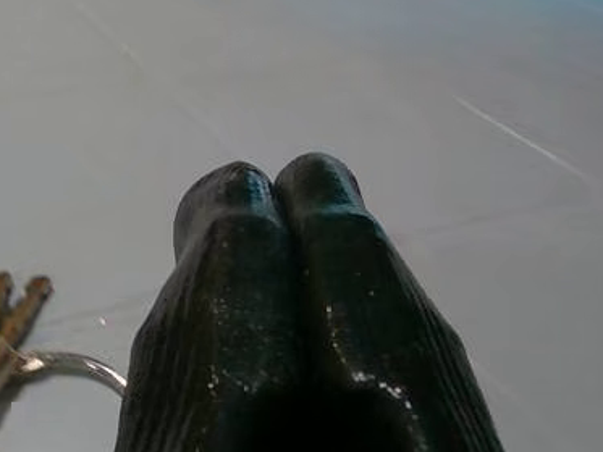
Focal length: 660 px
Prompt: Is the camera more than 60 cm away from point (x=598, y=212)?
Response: no

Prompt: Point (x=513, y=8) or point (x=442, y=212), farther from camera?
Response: point (x=513, y=8)

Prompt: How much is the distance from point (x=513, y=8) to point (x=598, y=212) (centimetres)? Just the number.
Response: 23.6

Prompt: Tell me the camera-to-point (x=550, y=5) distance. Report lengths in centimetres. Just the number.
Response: 46.2

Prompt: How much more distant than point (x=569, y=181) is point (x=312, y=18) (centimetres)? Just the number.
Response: 9.2

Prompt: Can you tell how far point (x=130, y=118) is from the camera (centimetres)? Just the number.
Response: 23.5

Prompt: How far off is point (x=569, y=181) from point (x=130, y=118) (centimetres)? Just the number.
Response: 16.7

